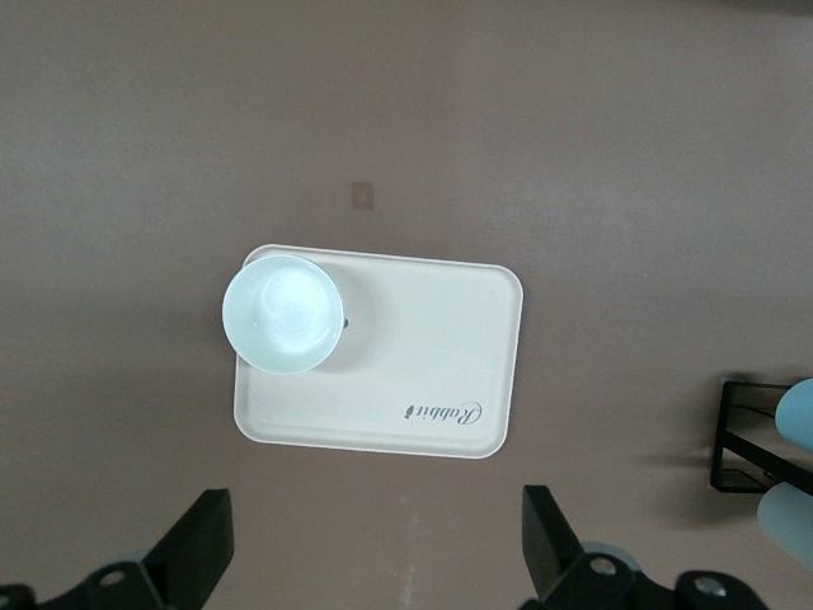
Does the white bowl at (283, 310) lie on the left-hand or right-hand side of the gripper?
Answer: left
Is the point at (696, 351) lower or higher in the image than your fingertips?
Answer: higher
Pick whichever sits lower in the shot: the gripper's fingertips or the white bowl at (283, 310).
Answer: the gripper's fingertips
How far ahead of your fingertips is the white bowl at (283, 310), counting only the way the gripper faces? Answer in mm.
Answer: approx. 364 mm
